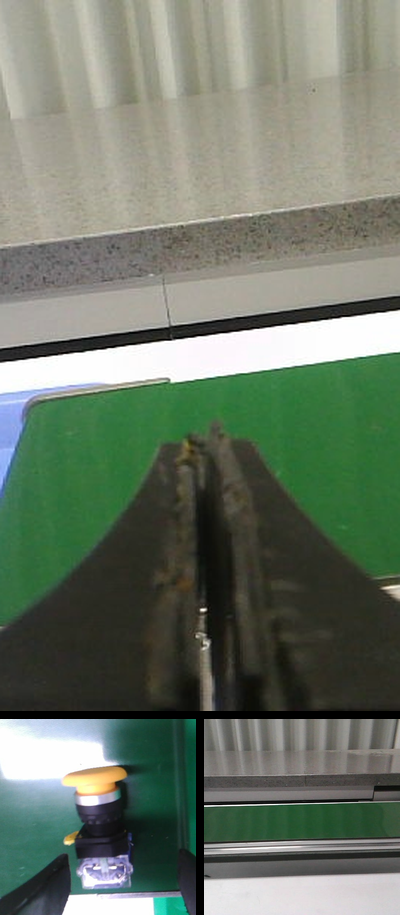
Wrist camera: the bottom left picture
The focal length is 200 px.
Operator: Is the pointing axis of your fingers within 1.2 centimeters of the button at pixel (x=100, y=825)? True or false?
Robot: False.
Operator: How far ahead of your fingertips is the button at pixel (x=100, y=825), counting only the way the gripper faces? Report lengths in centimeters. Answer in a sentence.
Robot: Along the gripper's pointing direction, the button at pixel (x=100, y=825) lies ahead of the fingertips by 1.7 centimeters.
